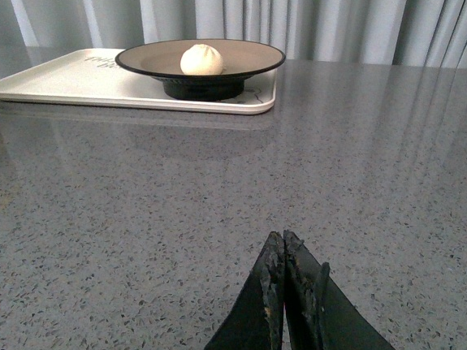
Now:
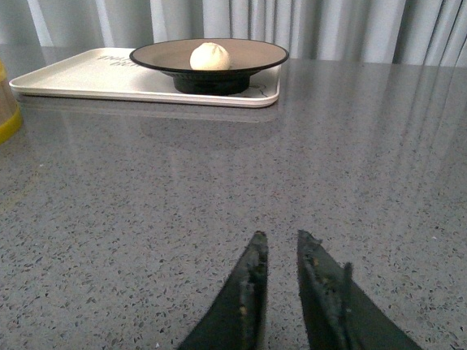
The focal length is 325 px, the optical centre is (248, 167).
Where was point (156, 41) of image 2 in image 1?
[146, 41]
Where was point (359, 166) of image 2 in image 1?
[363, 182]
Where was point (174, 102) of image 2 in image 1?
[163, 109]
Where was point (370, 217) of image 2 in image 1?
[378, 244]
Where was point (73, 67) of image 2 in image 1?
[58, 70]
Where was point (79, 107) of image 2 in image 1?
[61, 114]
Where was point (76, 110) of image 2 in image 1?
[58, 118]
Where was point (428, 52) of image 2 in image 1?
[429, 53]
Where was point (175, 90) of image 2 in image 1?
[165, 95]
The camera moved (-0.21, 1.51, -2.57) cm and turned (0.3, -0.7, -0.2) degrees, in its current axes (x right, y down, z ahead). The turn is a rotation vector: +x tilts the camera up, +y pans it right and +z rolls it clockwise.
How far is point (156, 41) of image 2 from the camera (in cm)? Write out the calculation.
Same point in image 1: (146, 41)
Lens distortion: small
With the camera's turn undone = (146, 41) rotated by (-0.3, 0.7, 0.2) degrees = (151, 43)
Shift in x = 151 - 156 = -5 px, too small to triangulate
Depth: about 70.1 cm
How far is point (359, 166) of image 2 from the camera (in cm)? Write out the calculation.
Same point in image 1: (363, 182)
Lens distortion: small
With the camera's turn undone = (363, 182) rotated by (-0.3, 0.7, 0.2) degrees = (367, 184)
Shift in y = 184 - 166 = 18 px
Pixels from centre = 184 - 167 = 17 px
Depth = (focal length * move down - pixels from centre * move ahead) / shift = (325 * 1.51 - 17 * (-2.57)) / 18 = (490.75 - (-43.69)) / 18 = 534.44 / 18 = 29.7 cm
